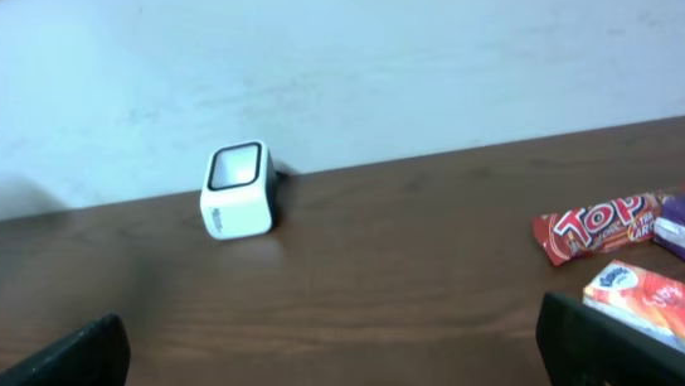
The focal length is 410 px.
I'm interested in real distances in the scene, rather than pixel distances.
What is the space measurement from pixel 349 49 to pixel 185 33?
0.223m

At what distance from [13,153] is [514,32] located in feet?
2.614

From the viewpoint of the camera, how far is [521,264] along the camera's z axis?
15.41 inches

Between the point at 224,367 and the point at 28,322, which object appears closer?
the point at 224,367

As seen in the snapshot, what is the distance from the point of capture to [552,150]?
0.567m

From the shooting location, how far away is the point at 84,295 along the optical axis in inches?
18.82

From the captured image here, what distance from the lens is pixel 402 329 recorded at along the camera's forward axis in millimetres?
349

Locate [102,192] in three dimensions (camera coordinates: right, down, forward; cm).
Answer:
(-41.7, -0.1, 68.4)

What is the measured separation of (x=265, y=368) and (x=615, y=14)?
56.8 cm

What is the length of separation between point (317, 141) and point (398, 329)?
0.339 meters

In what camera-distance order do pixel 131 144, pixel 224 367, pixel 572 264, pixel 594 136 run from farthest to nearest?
pixel 131 144, pixel 594 136, pixel 572 264, pixel 224 367

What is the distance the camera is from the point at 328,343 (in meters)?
0.349

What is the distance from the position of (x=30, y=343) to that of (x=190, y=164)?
32.0cm

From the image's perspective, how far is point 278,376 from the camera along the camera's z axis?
12.97 inches

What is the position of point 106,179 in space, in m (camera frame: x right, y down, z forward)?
(-0.401, -0.022, 0.669)

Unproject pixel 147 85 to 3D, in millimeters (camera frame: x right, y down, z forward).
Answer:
(-285, -158, 579)

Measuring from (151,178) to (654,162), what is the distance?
70.4 cm

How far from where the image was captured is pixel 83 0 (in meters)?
0.523

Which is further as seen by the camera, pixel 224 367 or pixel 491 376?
pixel 224 367

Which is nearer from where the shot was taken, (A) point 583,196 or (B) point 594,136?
(A) point 583,196

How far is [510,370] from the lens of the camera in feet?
0.979

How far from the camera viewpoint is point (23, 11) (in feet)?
1.756

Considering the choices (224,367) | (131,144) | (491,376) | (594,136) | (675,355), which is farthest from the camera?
(131,144)
